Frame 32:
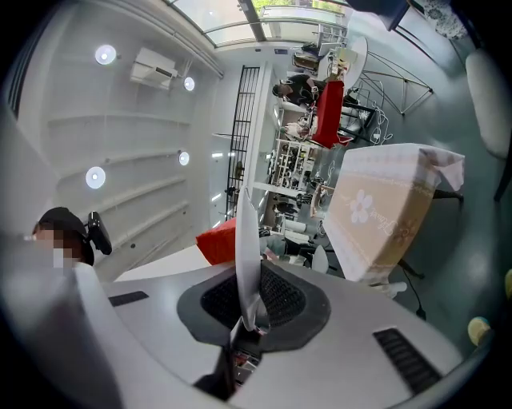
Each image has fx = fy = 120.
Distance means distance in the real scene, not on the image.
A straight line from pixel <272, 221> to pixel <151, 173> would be 8.40 meters long.
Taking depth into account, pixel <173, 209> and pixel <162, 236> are 1.53 meters apart.
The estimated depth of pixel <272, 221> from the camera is 9.67 meters.
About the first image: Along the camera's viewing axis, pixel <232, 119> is 4.92 meters out.
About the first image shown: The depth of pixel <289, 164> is 4.89 meters.
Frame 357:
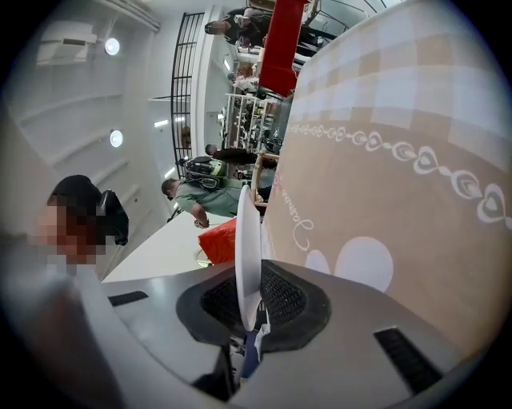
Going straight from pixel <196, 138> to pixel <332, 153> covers 4.73 meters.
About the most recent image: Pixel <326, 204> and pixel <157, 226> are 8.90 meters apart.
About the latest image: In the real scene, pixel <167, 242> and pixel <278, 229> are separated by 3.01 meters, point to point.
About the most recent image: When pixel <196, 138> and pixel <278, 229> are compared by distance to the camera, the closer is pixel <278, 229>.
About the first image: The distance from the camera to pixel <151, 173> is 4.17 meters.
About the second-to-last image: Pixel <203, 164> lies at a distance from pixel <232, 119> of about 2.65 meters.
